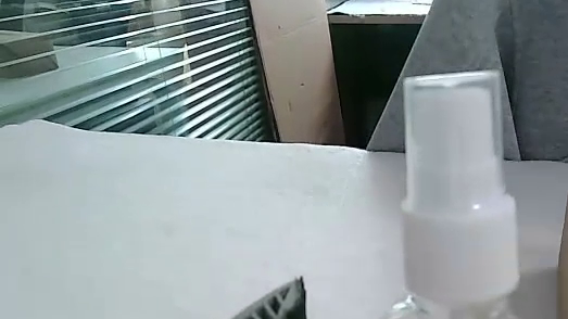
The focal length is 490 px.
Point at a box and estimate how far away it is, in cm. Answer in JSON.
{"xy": [17, 45], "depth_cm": 61.0}
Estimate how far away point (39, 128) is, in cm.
52.5
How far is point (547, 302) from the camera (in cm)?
26.6
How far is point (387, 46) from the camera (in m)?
1.557
